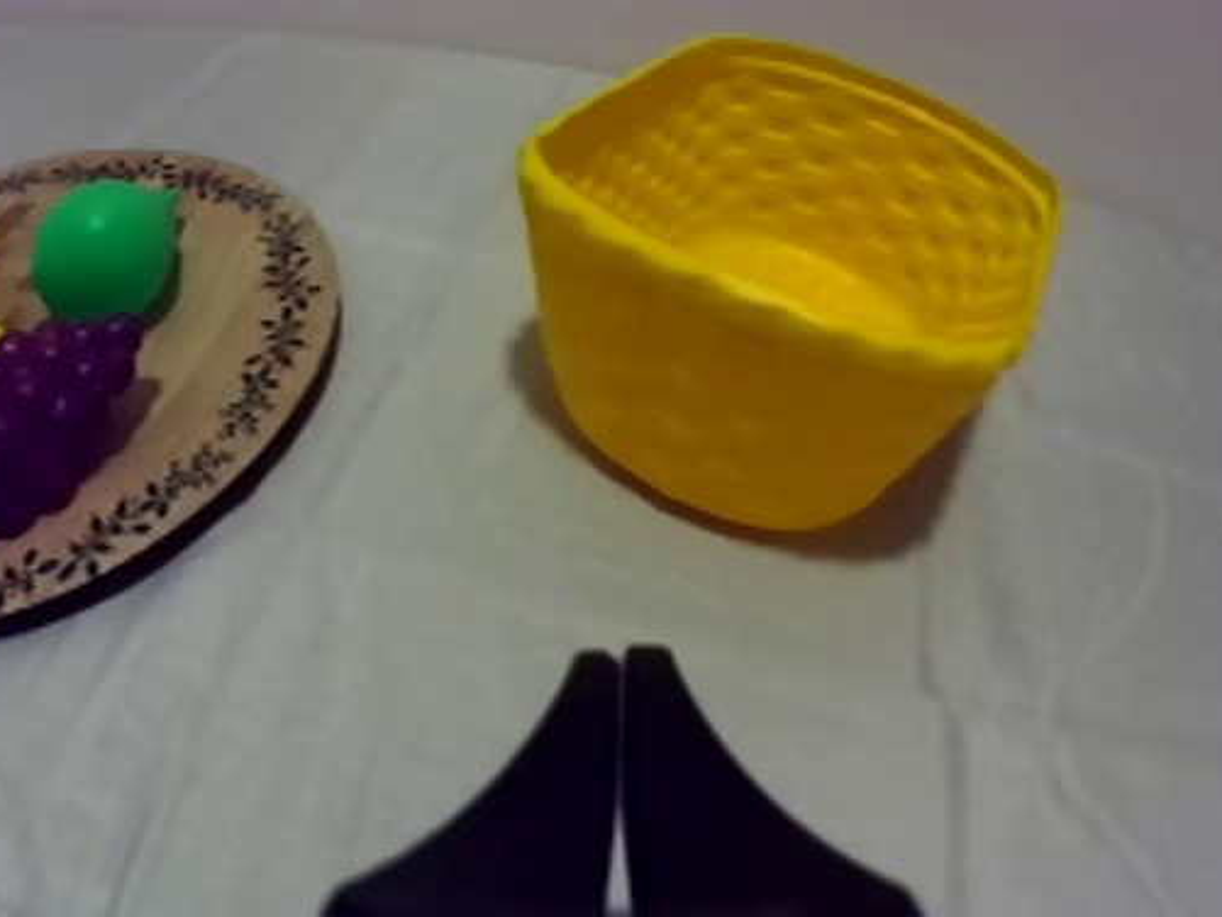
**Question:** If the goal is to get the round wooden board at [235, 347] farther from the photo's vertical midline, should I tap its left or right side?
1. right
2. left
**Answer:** 1

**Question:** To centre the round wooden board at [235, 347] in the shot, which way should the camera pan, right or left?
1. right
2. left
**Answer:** 2

